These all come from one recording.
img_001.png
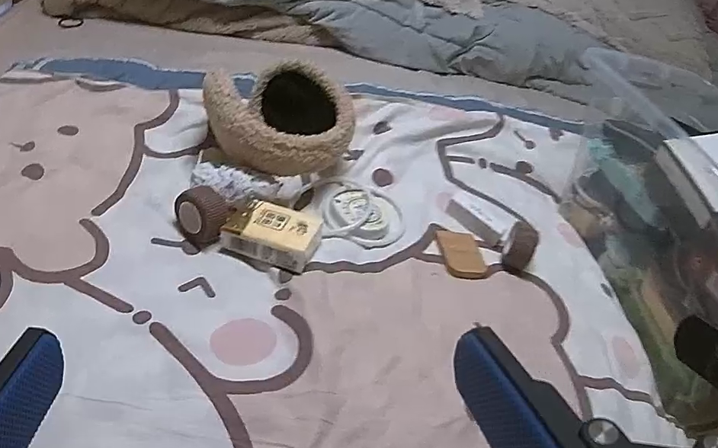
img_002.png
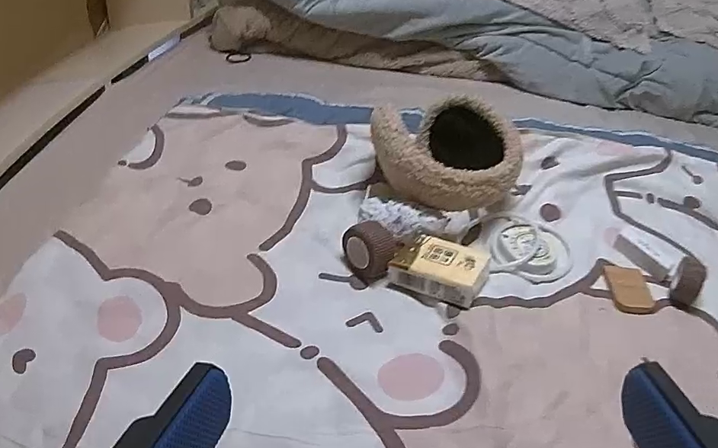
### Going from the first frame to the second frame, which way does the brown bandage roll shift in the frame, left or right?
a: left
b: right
b

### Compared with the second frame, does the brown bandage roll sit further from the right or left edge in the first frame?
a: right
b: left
a

